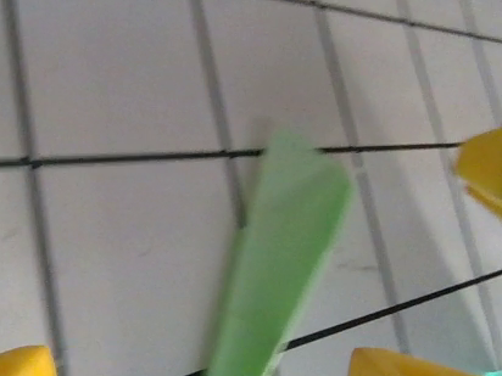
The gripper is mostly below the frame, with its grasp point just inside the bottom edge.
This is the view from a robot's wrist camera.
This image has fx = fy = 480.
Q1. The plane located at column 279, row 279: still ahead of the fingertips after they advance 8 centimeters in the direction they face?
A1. Yes.

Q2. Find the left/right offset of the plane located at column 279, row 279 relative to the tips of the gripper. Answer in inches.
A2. Right: 1.7 inches.

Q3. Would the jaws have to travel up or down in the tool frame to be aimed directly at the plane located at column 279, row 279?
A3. Down.

